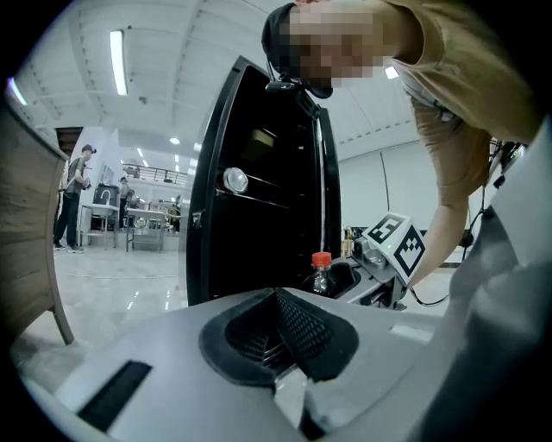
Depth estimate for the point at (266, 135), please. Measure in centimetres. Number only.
44.9
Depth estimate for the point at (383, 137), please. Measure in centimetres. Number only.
221.8
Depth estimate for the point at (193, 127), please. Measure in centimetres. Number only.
235.2
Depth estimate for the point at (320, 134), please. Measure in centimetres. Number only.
43.2
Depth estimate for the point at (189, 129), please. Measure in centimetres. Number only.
239.2
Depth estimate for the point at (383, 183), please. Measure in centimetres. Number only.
245.8
